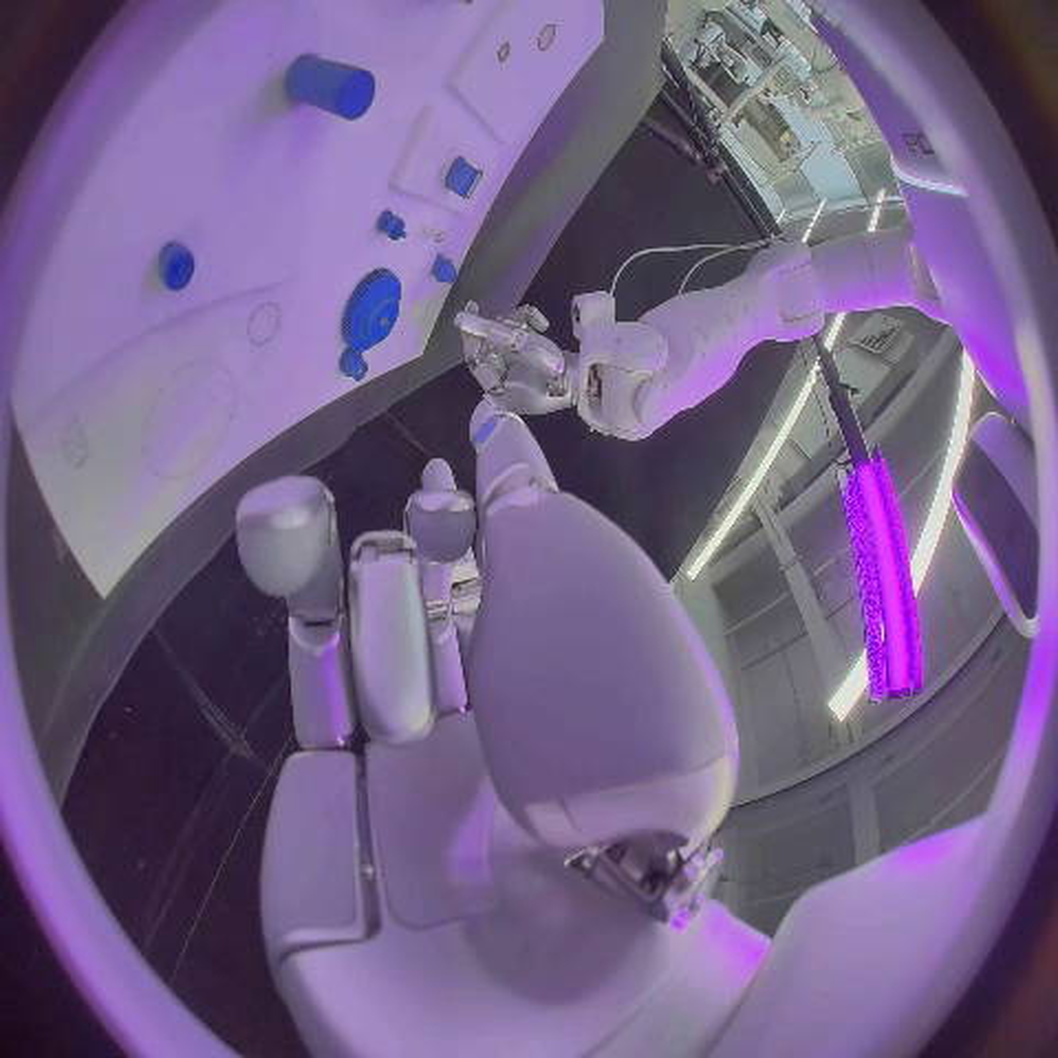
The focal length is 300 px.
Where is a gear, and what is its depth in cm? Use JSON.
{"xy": [369, 305], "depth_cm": 18.9}
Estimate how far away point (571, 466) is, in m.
1.136
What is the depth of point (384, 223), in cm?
15.4
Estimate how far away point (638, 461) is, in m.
1.130
